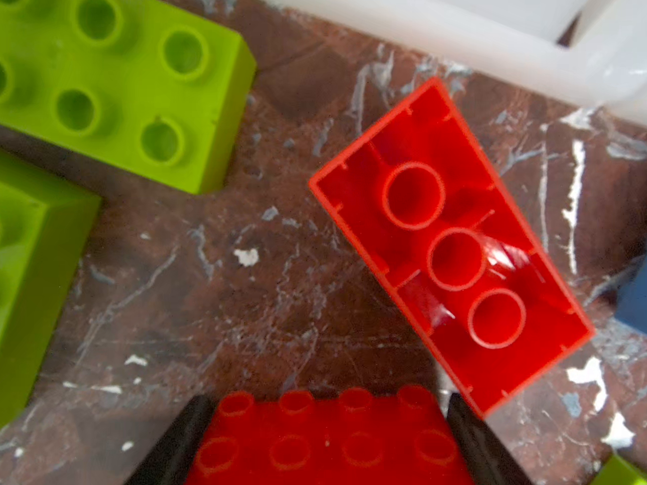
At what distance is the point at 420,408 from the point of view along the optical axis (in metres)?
0.089

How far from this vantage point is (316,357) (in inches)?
3.93

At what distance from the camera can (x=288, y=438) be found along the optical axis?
0.082 m

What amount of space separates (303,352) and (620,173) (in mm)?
101

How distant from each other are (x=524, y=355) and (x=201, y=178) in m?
0.080

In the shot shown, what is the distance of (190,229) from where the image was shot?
91 millimetres

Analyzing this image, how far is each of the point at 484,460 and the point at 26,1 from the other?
0.119 m

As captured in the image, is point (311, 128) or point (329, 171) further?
point (311, 128)

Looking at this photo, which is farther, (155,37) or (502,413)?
(502,413)

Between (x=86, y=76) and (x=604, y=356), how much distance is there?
0.150 m

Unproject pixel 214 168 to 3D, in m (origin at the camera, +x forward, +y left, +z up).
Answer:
(0.076, 0.024, 0.016)

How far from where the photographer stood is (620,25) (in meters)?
0.048

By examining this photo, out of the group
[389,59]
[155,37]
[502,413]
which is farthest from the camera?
[502,413]

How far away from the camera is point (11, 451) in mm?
103

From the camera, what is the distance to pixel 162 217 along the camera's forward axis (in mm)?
90

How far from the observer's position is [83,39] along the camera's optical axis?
60 mm

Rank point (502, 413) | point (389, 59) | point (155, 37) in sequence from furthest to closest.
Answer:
point (502, 413), point (389, 59), point (155, 37)

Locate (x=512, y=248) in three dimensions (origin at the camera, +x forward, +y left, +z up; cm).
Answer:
(7.8, -4.4, -0.1)

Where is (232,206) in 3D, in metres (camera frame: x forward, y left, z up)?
(0.090, 0.024, 0.009)

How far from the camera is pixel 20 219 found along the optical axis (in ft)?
0.231

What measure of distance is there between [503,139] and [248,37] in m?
0.071

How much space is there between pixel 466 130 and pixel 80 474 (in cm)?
13.7
